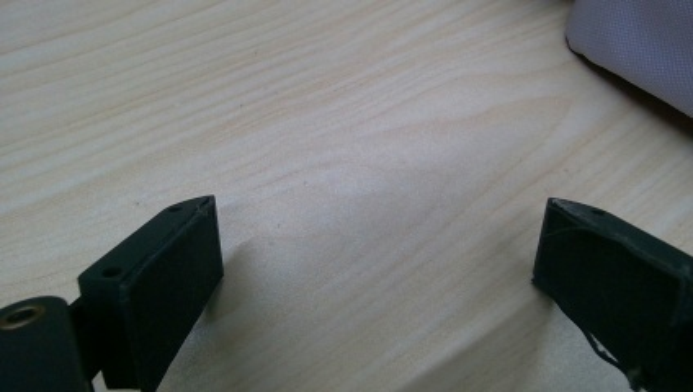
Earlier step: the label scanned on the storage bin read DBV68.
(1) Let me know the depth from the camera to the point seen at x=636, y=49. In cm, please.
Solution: 11.7
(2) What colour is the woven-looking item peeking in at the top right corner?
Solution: Greyish purple
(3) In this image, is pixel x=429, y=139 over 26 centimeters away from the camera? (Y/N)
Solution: N
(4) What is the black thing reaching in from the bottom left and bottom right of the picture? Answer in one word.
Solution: Gripper
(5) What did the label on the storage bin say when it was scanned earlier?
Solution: The storage bin's label read DBV68.
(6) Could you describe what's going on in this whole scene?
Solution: Two black gripper fingers are held apart over a pale surface with a wood-grain pattern. The space between them is empty, and part of a fabric-covered object shows in the top right corner.
